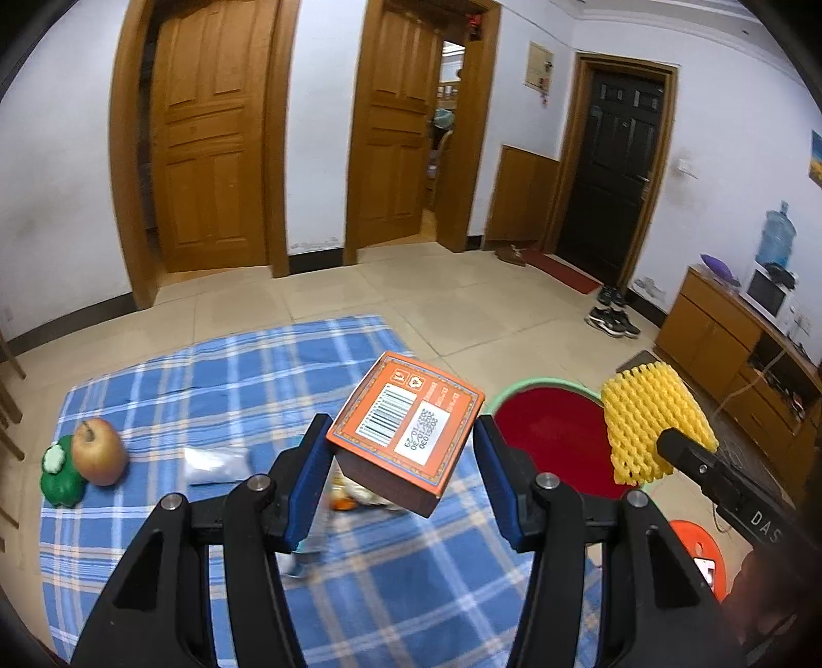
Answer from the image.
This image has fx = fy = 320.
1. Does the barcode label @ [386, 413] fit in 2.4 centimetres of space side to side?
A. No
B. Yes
B.
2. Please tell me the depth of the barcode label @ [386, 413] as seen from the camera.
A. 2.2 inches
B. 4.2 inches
B.
